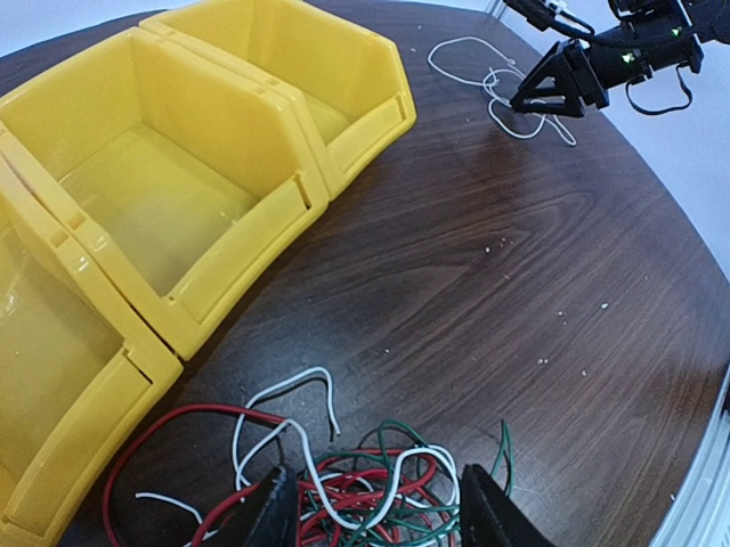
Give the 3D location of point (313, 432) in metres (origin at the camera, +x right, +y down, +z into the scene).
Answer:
(-0.031, 0.075, 0.183)

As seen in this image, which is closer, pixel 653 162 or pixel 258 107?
pixel 258 107

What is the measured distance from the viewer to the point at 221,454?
0.538 feet

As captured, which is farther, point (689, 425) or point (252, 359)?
point (689, 425)

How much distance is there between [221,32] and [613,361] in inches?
16.24

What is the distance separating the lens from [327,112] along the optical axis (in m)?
0.297

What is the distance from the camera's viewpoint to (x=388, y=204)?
26.9cm

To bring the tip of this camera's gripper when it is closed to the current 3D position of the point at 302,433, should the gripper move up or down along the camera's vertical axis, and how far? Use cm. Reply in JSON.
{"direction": "down", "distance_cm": 2.1}

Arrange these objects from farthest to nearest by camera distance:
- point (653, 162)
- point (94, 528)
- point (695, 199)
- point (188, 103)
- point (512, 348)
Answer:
point (653, 162), point (695, 199), point (512, 348), point (188, 103), point (94, 528)

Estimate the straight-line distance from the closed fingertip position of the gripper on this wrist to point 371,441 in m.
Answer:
0.100

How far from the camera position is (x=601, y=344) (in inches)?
10.66

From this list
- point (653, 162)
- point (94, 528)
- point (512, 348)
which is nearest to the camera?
point (94, 528)

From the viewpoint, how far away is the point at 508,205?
311 mm

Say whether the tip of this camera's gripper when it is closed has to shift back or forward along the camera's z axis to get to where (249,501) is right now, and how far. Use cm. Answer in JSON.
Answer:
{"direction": "back", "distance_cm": 2.2}

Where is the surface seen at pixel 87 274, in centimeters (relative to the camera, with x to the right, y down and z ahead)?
(-10.3, -0.4, 11.2)

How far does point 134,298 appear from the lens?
0.423ft

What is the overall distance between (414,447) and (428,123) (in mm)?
278

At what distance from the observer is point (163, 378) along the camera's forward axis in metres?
0.142

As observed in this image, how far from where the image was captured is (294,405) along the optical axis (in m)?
0.187

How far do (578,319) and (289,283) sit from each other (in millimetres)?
221

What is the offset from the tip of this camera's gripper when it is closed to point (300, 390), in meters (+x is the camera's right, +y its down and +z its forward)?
(-0.040, 0.002, 0.098)

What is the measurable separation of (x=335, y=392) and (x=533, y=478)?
5.27 inches

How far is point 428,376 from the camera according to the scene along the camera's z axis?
21.6 centimetres

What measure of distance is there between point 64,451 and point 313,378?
0.418 feet

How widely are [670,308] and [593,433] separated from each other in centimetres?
20.7

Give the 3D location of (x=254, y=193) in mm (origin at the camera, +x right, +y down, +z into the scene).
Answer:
(-76, -58, 231)

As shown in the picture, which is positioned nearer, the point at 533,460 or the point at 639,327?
the point at 533,460
